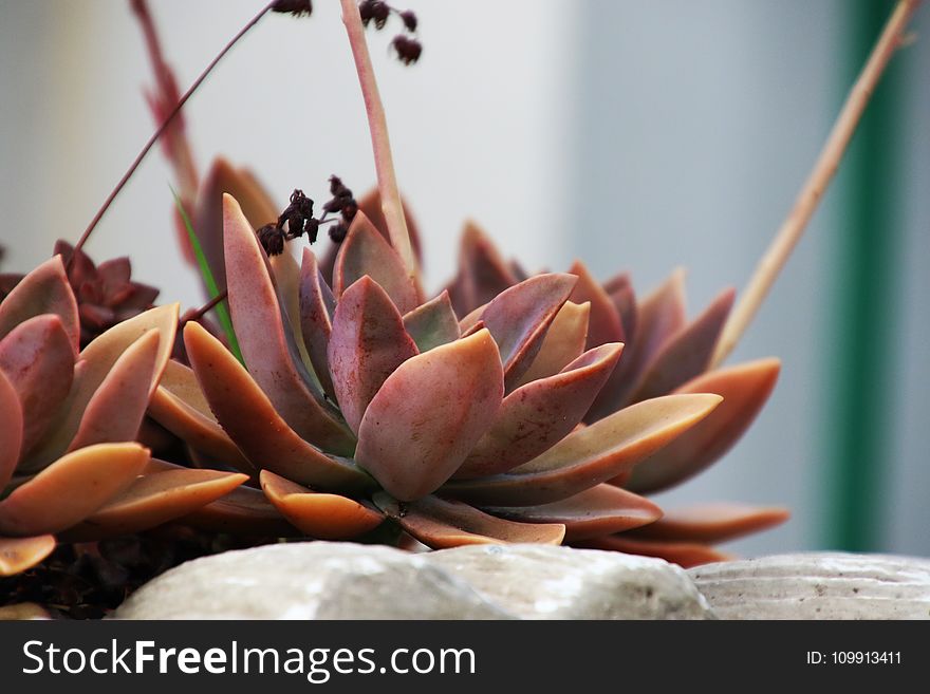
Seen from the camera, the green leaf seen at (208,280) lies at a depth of 38.5cm.
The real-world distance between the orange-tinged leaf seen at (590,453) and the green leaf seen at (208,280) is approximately 10.0cm.
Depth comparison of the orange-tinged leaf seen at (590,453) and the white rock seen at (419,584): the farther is the orange-tinged leaf.
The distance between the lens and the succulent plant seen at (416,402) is 32.0cm.
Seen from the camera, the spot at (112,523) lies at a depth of 31.1cm.
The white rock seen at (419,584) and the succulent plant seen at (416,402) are 4.2cm apart.
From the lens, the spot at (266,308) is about 33.4cm away.
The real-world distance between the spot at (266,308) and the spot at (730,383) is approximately 13.2cm.
